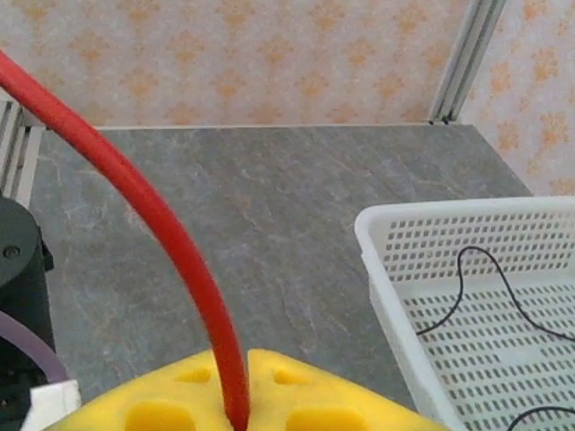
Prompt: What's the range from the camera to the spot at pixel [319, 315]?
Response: 59.9 centimeters

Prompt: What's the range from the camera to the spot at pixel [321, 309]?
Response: 60.5 centimeters

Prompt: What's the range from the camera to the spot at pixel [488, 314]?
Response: 63.0 centimeters

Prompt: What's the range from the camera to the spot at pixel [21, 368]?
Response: 26.2 centimeters

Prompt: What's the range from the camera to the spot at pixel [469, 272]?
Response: 65.0 centimeters

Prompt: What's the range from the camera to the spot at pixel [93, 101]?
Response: 83.2 centimeters

